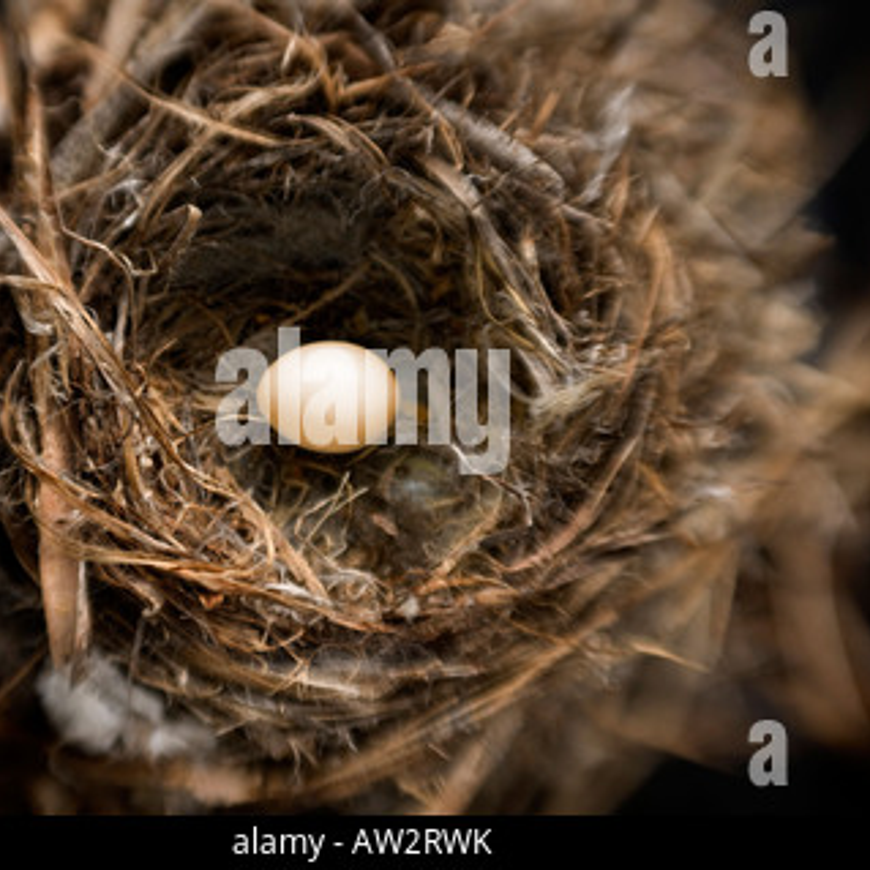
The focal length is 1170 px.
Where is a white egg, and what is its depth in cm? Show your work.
Position in the image: (328, 396)
Opposite edges: (257, 391), (396, 402)
Apparent span = √((396 − 257)² + (402 − 391)²) = 139 px
Actual span ≈ 1.8 cm
Distance = focal length × actual span / apparent span = 1170 × 1.8 / 139 = 15.2 cm
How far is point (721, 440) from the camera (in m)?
0.138
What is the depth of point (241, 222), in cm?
15.2
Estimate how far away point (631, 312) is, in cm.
14.1
